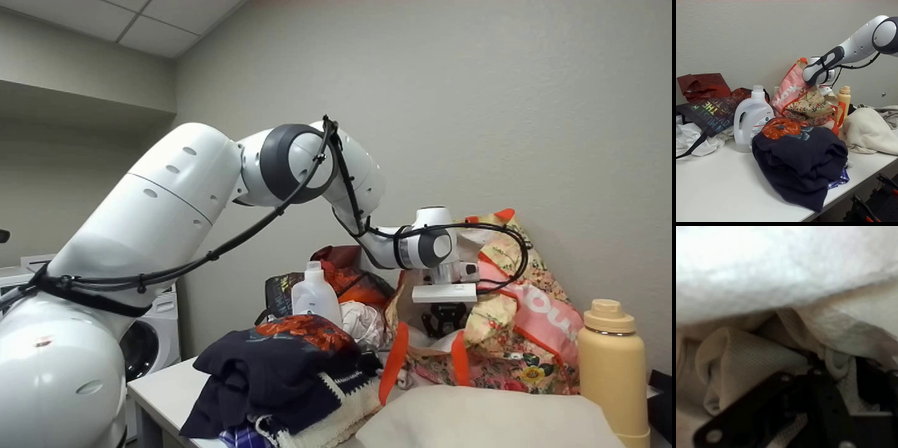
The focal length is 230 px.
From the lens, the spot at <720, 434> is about 82 mm away.
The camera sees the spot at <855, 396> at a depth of 128 mm.
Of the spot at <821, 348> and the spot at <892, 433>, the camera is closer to the spot at <892, 433>.
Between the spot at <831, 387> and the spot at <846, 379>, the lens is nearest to the spot at <831, 387>.
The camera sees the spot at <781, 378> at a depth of 118 mm.
